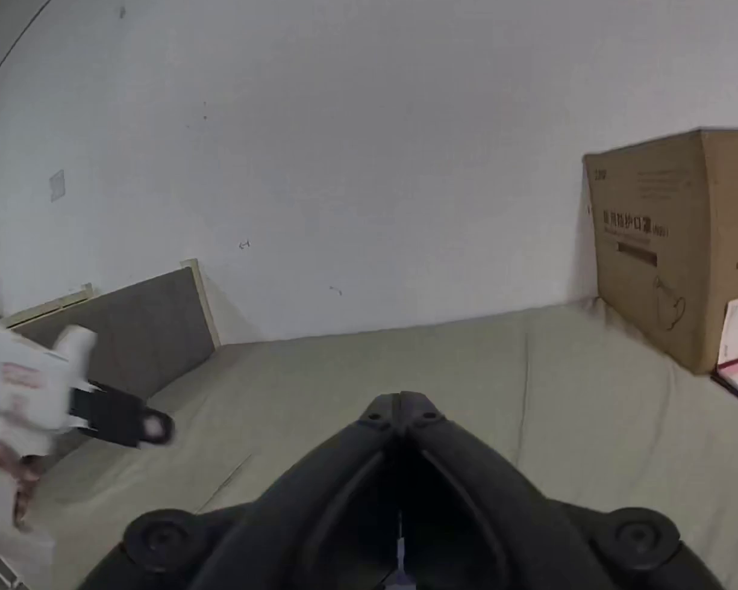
**Pick the farther one: the spot at column 291, row 304 or the spot at column 652, row 426.**
The spot at column 291, row 304.

**Can you tell me which is farther away, the spot at column 256, row 191 or the spot at column 528, row 96?**
The spot at column 256, row 191.

**Okay, the spot at column 523, row 284 versus the spot at column 162, row 267: which one's closer to the camera?**
The spot at column 523, row 284.

**Work out how far the spot at column 225, row 354 is from the camera's viewpoint.**
126.3 cm.

**how far apart the spot at column 652, row 426 and the spot at column 256, row 191**
132.3 cm.

